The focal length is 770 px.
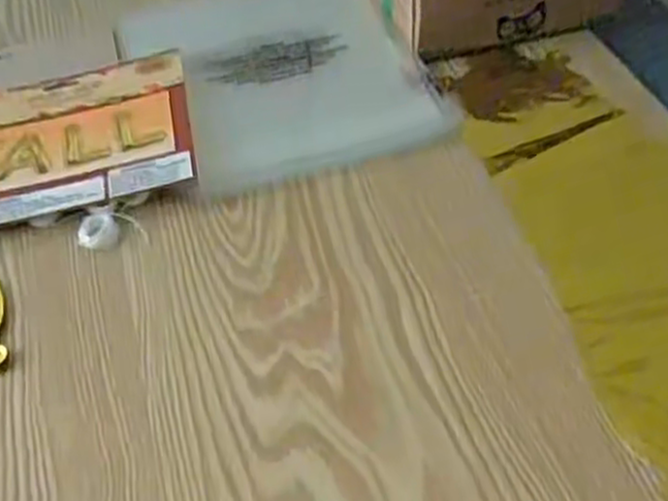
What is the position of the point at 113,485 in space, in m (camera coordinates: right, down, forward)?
(-0.112, 0.120, 0.385)

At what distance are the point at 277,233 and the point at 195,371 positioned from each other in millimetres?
114

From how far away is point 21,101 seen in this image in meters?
0.598

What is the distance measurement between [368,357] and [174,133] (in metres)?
0.227

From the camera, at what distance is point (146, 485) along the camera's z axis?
385mm

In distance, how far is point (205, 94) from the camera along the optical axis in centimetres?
60.2

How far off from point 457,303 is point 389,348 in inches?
2.06

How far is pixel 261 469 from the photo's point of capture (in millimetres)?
389

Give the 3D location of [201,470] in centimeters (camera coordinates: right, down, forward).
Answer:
(-6.8, 11.3, 39.0)

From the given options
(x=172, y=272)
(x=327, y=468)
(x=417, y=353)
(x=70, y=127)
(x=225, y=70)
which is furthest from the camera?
(x=225, y=70)

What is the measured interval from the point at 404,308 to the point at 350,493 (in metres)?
0.122

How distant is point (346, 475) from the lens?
0.386 meters

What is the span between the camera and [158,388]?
425 millimetres

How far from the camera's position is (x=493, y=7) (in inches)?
24.66

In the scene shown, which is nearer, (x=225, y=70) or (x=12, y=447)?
(x=12, y=447)

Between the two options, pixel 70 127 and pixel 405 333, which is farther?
pixel 70 127

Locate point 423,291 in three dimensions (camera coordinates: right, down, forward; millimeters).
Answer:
(54, 25, 468)

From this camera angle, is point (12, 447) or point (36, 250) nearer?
point (12, 447)

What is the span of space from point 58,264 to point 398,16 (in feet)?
1.073

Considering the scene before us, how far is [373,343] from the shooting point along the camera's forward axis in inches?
17.35

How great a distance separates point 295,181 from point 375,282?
107 mm

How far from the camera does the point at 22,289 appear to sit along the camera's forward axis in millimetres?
471

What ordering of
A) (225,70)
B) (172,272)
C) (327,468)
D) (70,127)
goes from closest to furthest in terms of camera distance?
(327,468)
(172,272)
(70,127)
(225,70)
